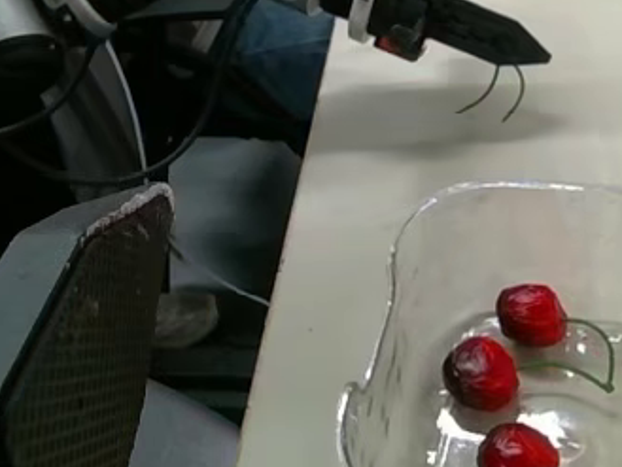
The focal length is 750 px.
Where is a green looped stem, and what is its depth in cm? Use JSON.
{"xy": [604, 384], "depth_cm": 32.4}
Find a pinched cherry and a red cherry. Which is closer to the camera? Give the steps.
Pinched cherry: at (518, 460), depth ≈ 28.4 cm
Red cherry: at (477, 371), depth ≈ 31.9 cm
Comparison: 28.4 < 31.9
Closer: pinched cherry
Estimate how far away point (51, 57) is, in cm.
44.5
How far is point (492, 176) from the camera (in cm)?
43.2
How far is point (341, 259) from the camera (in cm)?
41.1
